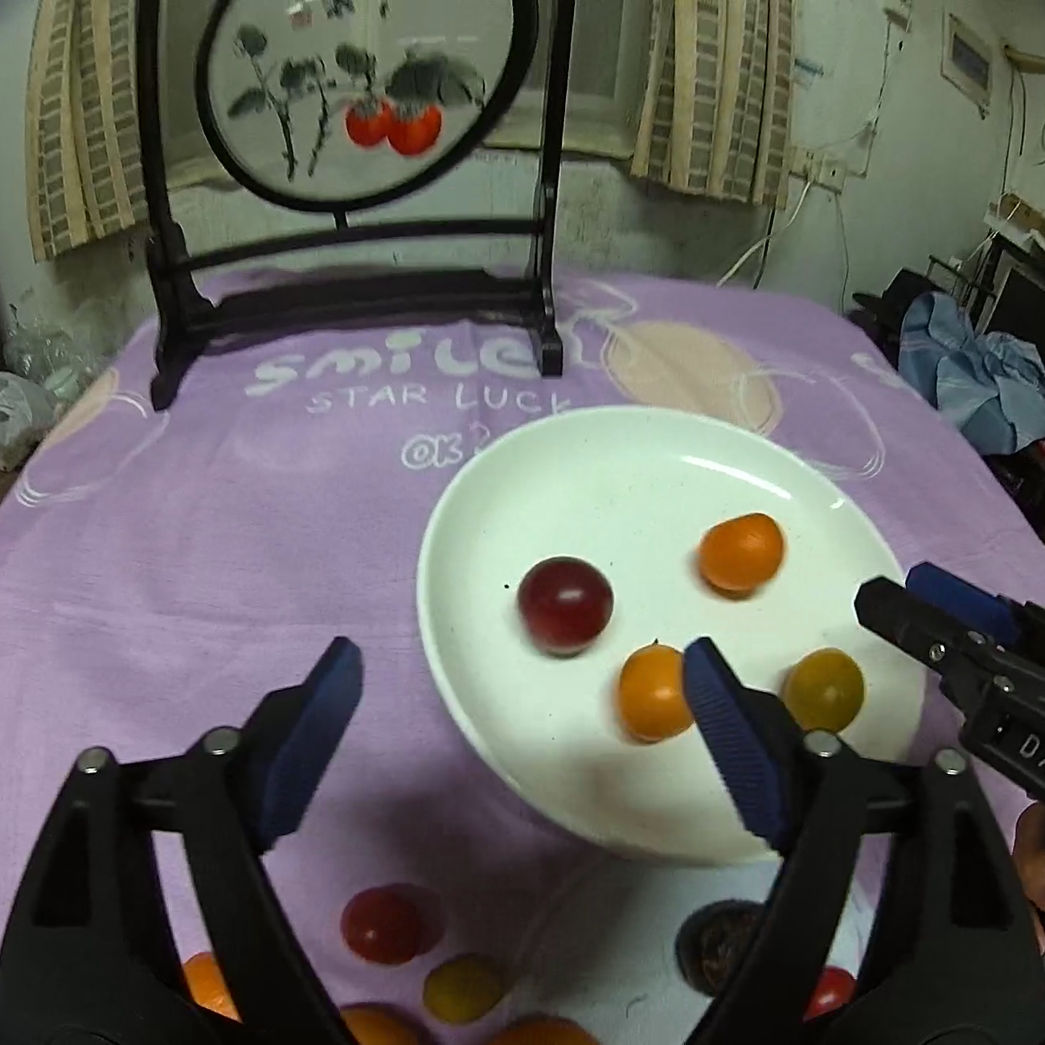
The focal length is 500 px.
1. The dark red fruit at pixel column 563, row 603 width? Use a full sentence.
The true width of the dark red fruit at pixel column 563, row 603 is 0.039 m.
2. From this vantage point, how far off is the dark red fruit at pixel column 563, row 603? Use a full sentence.
From where the picture was taken, the dark red fruit at pixel column 563, row 603 is about 0.186 m away.
3. The yellow-green fruit at pixel column 823, row 688 and the round painted screen at pixel column 359, row 98: distance? Use a full sentence.
The estimated distance from the round painted screen at pixel column 359, row 98 to the yellow-green fruit at pixel column 823, row 688 is 0.451 m.
4. What's the range from the camera to the yellow-green fruit at pixel column 823, row 688? Use a full sentence.
The yellow-green fruit at pixel column 823, row 688 appears at a camera distance of 0.160 m.
5. distance camera the white plate at pixel column 489, row 514
Use a full sentence.
The white plate at pixel column 489, row 514 is at a depth of 0.240 m.
6. I want to know how far the dark red fruit at pixel column 563, row 603 is from the white plate at pixel column 489, row 514. Use a full sentence.
In the real scene, the dark red fruit at pixel column 563, row 603 and the white plate at pixel column 489, row 514 are separated by 0.071 m, point to point.
